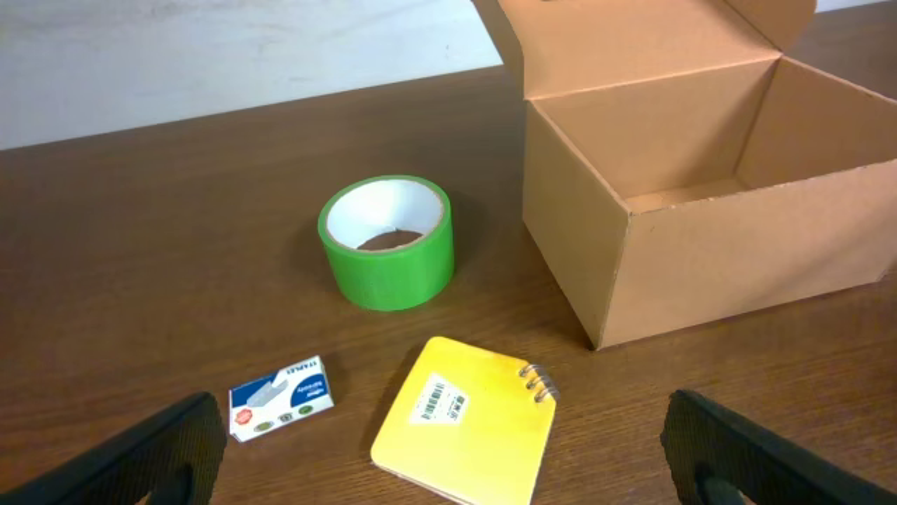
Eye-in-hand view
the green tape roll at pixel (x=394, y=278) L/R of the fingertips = left
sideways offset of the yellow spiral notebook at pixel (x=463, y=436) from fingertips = right 0.7 cm
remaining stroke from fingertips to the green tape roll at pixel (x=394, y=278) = 17.9 cm
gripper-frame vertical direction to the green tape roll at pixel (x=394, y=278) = down
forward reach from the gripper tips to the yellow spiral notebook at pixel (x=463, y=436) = 9.1 cm
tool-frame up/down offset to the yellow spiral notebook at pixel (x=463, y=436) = down 10.8 cm
